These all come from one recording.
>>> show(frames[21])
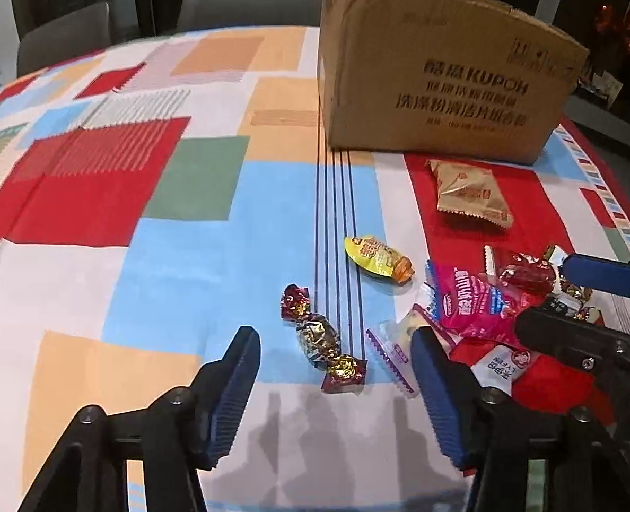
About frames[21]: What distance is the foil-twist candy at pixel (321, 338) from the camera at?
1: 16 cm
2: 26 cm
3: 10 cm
1

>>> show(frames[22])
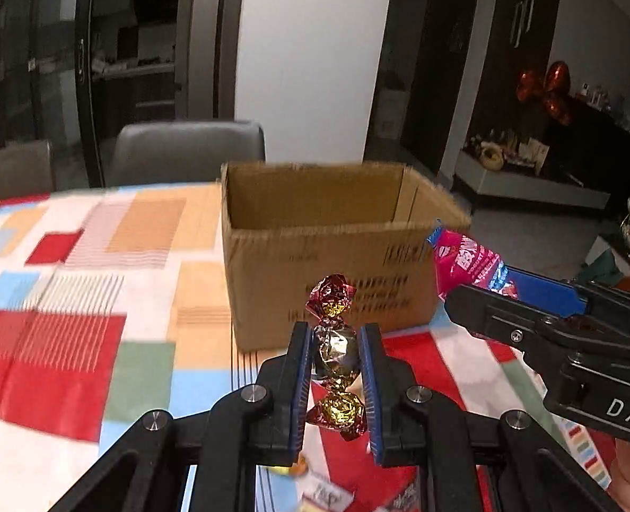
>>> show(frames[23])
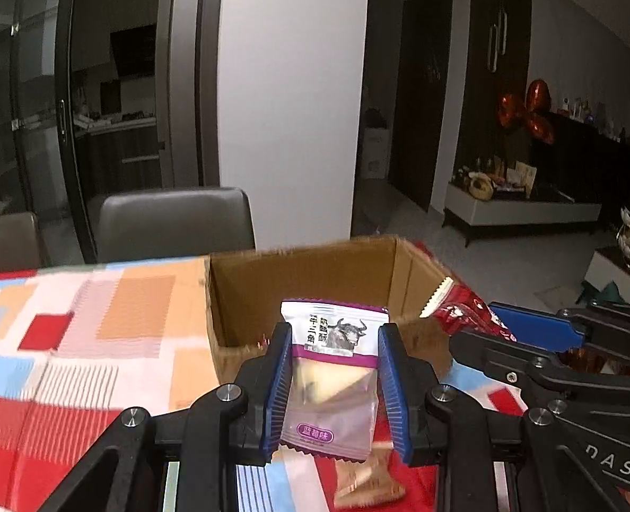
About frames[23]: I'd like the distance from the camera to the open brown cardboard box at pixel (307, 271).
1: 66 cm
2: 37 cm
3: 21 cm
2

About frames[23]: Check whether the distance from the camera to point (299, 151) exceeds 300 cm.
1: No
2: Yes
1

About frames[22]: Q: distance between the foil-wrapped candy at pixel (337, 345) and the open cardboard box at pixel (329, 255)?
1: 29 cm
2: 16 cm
2

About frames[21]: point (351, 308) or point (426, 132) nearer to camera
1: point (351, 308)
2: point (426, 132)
1

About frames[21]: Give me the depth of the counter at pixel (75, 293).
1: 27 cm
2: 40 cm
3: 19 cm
3

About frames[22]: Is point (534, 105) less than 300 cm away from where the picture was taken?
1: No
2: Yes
2

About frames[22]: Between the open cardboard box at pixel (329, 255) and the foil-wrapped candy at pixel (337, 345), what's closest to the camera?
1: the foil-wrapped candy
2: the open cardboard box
1

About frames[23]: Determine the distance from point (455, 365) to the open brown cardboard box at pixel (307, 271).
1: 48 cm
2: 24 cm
2

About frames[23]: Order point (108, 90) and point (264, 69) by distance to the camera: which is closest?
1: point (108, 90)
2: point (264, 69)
2

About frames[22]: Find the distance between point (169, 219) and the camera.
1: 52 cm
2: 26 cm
1

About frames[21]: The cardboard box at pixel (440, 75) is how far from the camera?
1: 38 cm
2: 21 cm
2

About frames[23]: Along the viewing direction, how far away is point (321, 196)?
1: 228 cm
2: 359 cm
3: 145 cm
3

